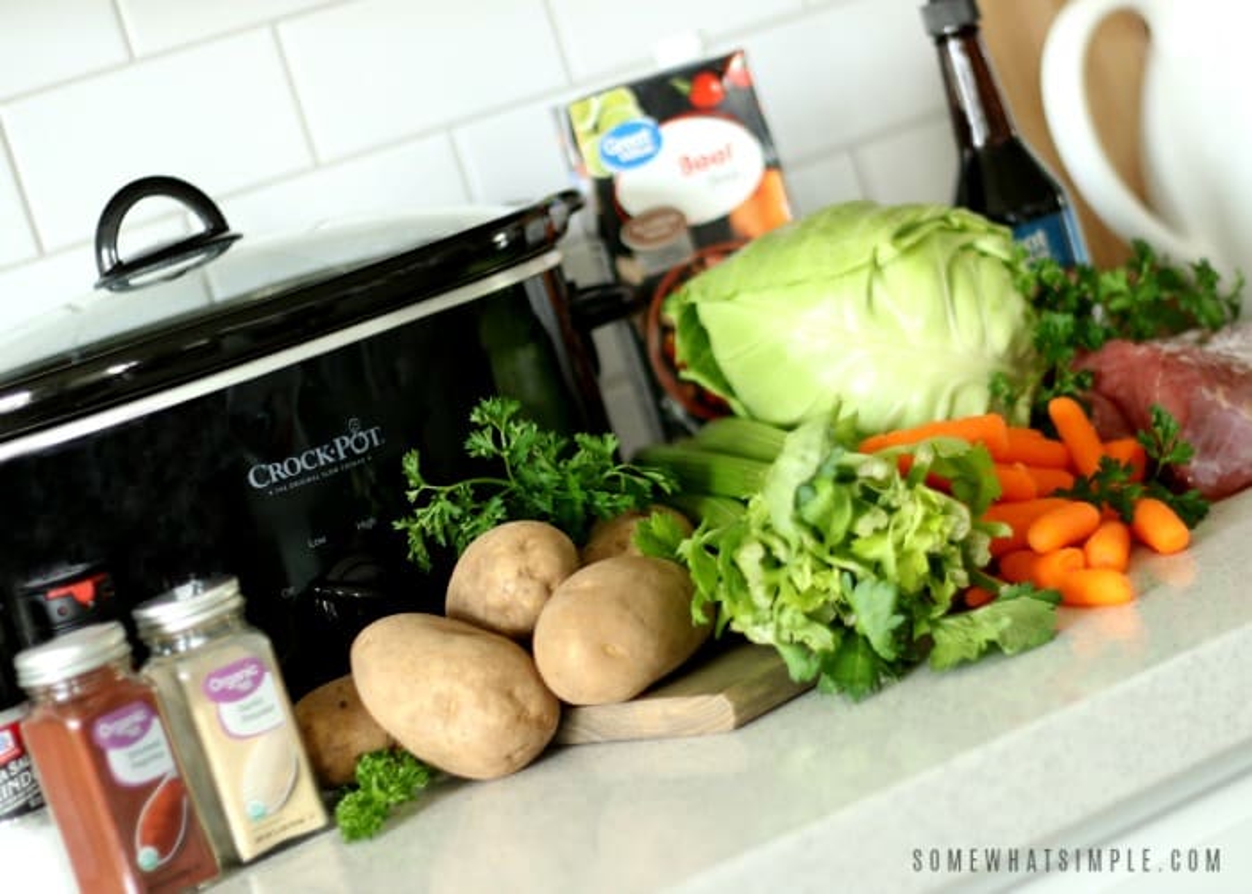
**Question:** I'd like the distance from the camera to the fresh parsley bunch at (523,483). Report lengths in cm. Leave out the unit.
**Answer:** 118.7

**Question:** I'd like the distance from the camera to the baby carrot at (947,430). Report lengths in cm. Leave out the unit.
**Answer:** 117.2

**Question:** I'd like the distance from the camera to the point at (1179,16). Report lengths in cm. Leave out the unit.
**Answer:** 136.7

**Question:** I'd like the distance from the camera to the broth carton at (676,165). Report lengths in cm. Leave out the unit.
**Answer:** 138.0

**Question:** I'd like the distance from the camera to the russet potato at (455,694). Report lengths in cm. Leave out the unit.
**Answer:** 106.3

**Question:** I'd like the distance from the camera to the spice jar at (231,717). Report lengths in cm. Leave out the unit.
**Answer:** 105.7

